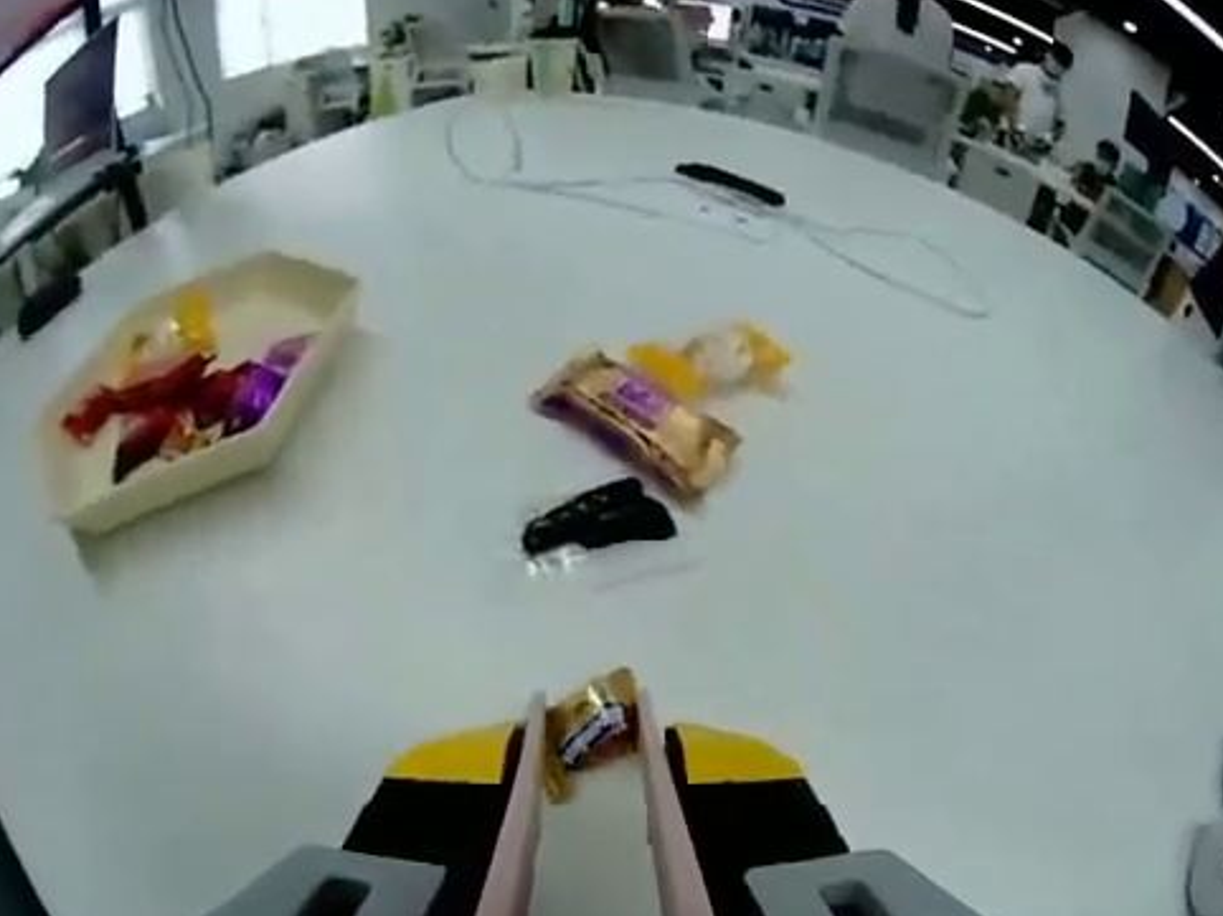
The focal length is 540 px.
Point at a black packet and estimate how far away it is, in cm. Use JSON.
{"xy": [597, 518], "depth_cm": 18.5}
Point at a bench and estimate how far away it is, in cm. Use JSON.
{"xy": [993, 485], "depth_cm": 21.5}
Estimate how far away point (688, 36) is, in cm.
139.3
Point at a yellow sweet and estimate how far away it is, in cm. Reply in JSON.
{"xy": [734, 359], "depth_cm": 23.8}
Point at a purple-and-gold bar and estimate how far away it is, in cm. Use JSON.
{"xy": [640, 419], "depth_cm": 20.5}
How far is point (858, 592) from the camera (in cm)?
17.7
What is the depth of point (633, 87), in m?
1.615
